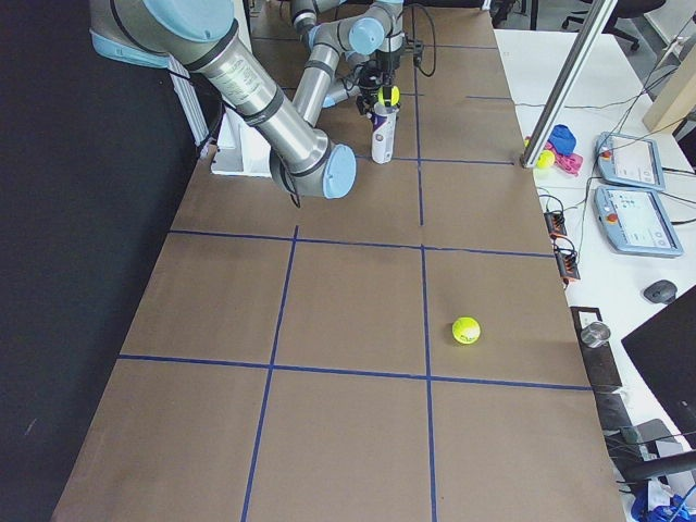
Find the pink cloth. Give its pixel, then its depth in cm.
(572, 163), 157.3 cm
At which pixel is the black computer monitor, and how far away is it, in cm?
(663, 348), 88.4 cm
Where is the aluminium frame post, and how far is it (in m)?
(593, 24), 1.029 m
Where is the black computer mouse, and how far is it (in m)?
(660, 291), 1.233 m
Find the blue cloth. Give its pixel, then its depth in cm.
(561, 137), 167.1 cm
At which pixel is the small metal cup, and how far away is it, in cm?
(594, 334), 107.9 cm
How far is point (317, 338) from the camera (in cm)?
106.4
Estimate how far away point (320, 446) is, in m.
0.92
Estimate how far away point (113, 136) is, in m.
1.07
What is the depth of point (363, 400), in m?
0.97
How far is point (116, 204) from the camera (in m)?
1.13
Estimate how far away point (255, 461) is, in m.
0.90
